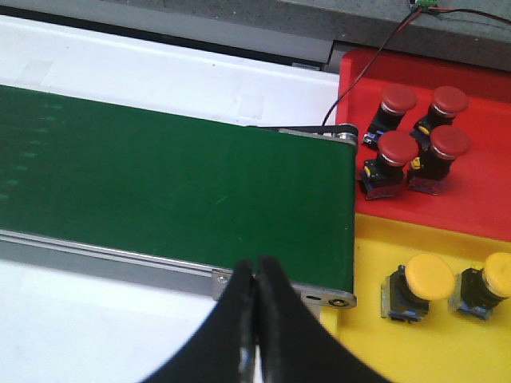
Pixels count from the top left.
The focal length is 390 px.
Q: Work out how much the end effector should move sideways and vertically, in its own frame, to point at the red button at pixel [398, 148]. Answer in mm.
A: 131 mm right, then 29 mm down.
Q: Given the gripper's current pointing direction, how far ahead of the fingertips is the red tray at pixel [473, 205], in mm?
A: About 299 mm.
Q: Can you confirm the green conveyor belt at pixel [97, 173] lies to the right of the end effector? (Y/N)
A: N.
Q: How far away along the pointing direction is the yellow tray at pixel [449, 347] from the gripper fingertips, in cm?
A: About 17.7 cm.
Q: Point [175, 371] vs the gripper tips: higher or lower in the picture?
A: Lower.
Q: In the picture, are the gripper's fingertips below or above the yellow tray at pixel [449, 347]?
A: Above.
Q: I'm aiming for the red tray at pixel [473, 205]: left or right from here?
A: Right.
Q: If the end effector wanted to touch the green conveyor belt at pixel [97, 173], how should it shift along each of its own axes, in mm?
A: 140 mm left, then 42 mm down, then 224 mm forward.
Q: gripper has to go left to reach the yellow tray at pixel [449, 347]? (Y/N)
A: N.
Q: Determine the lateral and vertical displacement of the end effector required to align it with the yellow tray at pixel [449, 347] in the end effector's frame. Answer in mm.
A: 167 mm right, then 185 mm down.
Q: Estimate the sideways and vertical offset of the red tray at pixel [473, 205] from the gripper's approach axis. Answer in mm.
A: 234 mm right, then 104 mm down.
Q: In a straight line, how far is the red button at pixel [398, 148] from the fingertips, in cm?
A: About 29.5 cm.
